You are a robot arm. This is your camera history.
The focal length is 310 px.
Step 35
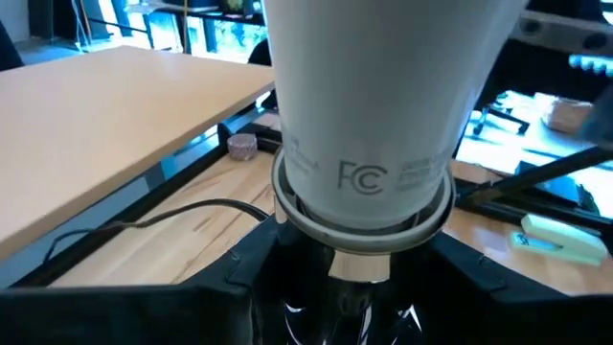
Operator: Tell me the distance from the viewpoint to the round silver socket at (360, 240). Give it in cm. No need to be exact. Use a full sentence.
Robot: From the lens, the round silver socket at (360, 240) is about 7 cm away.
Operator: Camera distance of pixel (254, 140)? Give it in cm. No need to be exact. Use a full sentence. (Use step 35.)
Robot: Pixel (254, 140) is at a depth of 71 cm.
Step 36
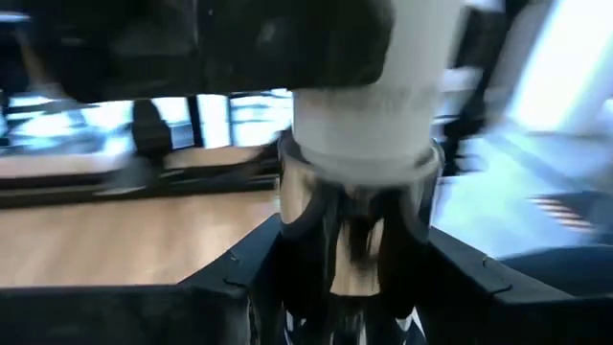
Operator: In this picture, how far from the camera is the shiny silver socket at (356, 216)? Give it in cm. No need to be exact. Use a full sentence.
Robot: The camera's distance to the shiny silver socket at (356, 216) comes out to 7 cm.
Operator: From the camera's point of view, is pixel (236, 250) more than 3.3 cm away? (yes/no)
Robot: Yes.
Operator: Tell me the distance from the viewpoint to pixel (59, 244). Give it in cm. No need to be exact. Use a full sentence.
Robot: From the viewpoint of this photo, pixel (59, 244) is 47 cm away.
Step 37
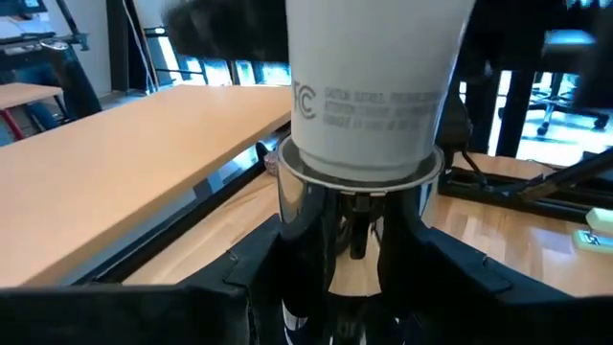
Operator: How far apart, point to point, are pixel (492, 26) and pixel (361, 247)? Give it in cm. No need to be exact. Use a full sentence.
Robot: A string stretched from pixel (492, 26) to pixel (361, 247) would measure 10 cm.
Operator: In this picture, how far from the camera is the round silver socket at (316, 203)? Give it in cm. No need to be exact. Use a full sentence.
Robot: The depth of the round silver socket at (316, 203) is 7 cm.
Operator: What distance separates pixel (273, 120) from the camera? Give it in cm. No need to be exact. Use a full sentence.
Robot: Relative to the camera, pixel (273, 120) sits at a depth of 85 cm.
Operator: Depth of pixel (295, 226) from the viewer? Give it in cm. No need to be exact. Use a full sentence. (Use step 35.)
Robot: The distance between the lens and pixel (295, 226) is 8 cm.
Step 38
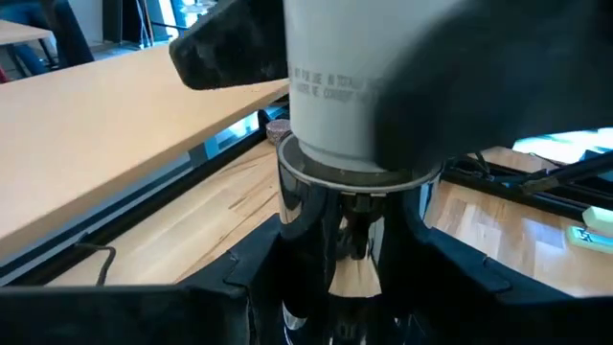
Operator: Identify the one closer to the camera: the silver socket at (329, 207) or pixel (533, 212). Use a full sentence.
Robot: Measured from the camera, the closer of the silver socket at (329, 207) and pixel (533, 212) is the silver socket at (329, 207).
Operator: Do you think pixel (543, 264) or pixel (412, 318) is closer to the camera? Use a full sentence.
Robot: The nearer to the camera, of pixel (543, 264) and pixel (412, 318), is pixel (412, 318).
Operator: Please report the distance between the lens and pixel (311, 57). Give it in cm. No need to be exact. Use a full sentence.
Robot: The camera sees pixel (311, 57) at a depth of 6 cm.
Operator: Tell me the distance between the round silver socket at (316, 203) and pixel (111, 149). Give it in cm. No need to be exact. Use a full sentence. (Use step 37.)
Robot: Measured point to point, the round silver socket at (316, 203) and pixel (111, 149) are 87 cm apart.
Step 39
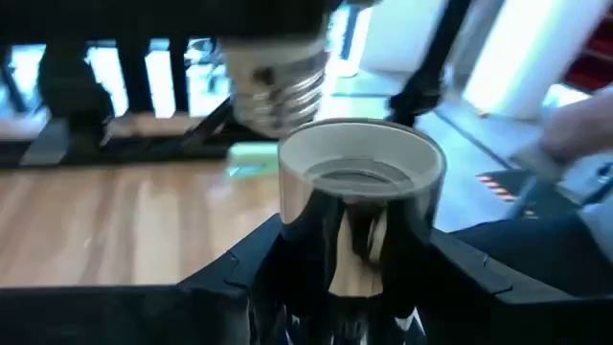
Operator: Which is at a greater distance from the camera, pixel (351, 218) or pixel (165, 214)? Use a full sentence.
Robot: Measured from the camera, the farther of pixel (351, 218) and pixel (165, 214) is pixel (165, 214).
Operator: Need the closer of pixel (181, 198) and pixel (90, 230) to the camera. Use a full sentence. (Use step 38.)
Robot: In the depth comparison of pixel (181, 198) and pixel (90, 230), the closer one is pixel (90, 230).
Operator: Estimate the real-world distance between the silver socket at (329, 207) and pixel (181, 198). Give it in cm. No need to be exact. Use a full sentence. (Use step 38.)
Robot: The segment joining the silver socket at (329, 207) and pixel (181, 198) has a length of 55 cm.
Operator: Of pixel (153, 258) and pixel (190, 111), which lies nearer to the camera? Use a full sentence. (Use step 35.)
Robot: Of pixel (153, 258) and pixel (190, 111), the lower depth value goes to pixel (153, 258).
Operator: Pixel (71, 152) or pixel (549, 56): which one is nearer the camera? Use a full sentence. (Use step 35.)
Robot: Comparing pixel (71, 152) with pixel (549, 56), the nearer to the camera is pixel (549, 56).
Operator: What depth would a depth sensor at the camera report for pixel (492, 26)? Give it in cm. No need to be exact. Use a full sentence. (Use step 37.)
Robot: In camera coordinates, pixel (492, 26) has a depth of 12 cm.
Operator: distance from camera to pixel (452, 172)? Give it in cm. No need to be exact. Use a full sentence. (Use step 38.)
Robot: The range from the camera to pixel (452, 172) is 63 cm.
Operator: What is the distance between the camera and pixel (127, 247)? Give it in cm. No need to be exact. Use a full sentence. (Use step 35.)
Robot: Looking through the camera, pixel (127, 247) is about 48 cm away.
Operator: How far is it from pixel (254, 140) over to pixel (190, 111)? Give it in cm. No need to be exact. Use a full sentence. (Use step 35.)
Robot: The distance of pixel (254, 140) from pixel (190, 111) is about 17 cm.
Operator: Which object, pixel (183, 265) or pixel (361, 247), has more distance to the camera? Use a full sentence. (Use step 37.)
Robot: Looking at pixel (183, 265) and pixel (361, 247), the one further back is pixel (183, 265).
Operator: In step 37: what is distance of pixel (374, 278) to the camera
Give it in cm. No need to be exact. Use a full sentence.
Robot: The camera sees pixel (374, 278) at a depth of 8 cm.
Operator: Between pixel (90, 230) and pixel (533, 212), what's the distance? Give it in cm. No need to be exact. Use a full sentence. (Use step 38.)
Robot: In the real scene, pixel (90, 230) and pixel (533, 212) are separated by 74 cm, point to point.
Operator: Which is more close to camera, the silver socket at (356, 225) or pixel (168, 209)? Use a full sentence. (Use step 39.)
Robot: The nearer to the camera, of the silver socket at (356, 225) and pixel (168, 209), is the silver socket at (356, 225).
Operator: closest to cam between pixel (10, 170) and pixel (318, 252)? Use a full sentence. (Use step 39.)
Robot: Pixel (10, 170) and pixel (318, 252) differ in depth, and the closer of them is pixel (318, 252).
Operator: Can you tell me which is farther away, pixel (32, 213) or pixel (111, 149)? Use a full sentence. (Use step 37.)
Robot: Of pixel (32, 213) and pixel (111, 149), the one sitting further away is pixel (111, 149).
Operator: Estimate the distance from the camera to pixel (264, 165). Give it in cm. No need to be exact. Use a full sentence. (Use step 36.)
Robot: The range from the camera to pixel (264, 165) is 65 cm.
